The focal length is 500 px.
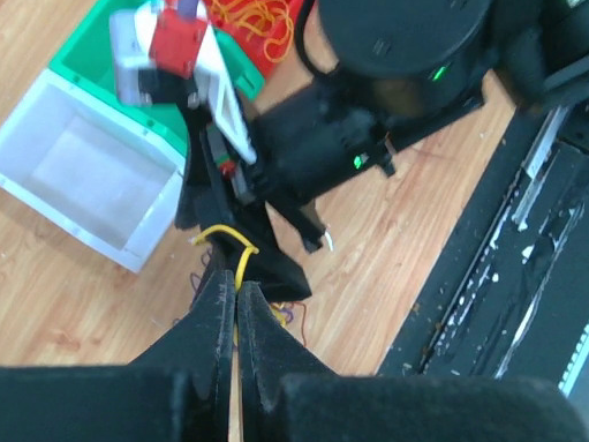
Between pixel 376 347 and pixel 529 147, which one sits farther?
pixel 529 147

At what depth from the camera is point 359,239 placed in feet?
1.74

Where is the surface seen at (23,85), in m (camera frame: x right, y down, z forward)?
(-0.313, -0.156, 0.541)

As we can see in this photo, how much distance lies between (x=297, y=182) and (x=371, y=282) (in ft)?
0.95

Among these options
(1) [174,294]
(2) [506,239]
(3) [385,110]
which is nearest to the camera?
(3) [385,110]

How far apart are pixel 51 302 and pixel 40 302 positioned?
0.01 metres

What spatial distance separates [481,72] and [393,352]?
349mm

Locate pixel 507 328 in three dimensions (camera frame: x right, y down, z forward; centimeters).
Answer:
(21.0, 10.7, 52.1)

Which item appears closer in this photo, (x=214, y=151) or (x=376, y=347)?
(x=214, y=151)

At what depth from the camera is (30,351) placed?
0.48m

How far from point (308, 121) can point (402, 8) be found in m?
0.09

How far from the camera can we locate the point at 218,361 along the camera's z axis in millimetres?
82

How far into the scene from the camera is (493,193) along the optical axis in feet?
1.82

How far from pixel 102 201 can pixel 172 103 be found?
1.133 feet

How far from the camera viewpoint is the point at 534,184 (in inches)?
21.91

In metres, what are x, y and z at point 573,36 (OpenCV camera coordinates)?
(0.117, -0.078, 0.224)

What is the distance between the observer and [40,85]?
1.512 feet

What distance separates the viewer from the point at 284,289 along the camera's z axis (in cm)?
28.5

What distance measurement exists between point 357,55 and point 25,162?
444 millimetres

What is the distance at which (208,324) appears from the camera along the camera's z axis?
0.326ft

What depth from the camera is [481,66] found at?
22.0cm

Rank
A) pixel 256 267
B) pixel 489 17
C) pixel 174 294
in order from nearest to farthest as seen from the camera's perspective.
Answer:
pixel 489 17, pixel 256 267, pixel 174 294

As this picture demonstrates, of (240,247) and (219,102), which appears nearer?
(219,102)
